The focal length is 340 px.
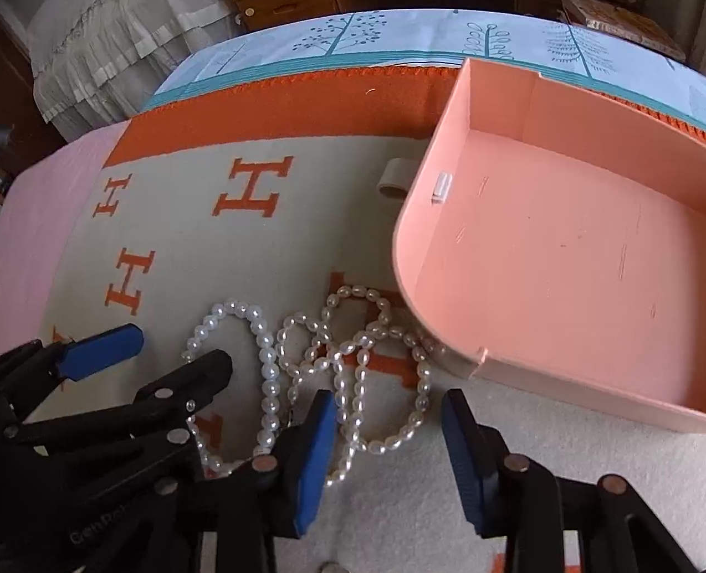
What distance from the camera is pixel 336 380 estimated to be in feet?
0.446

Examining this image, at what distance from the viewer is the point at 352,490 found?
118mm

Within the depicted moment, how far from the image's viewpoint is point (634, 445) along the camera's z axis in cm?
9.2

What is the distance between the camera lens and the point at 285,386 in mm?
141

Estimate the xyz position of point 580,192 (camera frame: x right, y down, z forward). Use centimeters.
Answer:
(11.1, -4.9, 13.6)

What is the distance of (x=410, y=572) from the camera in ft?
0.323

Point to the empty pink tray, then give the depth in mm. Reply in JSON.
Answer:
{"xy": [581, 273], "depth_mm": 123}

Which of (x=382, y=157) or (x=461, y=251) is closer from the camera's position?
(x=461, y=251)

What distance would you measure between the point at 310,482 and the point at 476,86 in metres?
0.173

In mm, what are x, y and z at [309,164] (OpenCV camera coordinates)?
(-26, -70, 185)

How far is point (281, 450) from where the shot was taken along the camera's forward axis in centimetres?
8.3

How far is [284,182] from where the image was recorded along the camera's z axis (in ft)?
0.606

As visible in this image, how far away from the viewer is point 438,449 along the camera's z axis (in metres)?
0.116

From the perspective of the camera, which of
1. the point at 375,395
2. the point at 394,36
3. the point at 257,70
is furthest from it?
the point at 257,70

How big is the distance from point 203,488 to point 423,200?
111 mm

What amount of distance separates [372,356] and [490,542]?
3.64 inches

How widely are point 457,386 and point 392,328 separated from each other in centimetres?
3.5
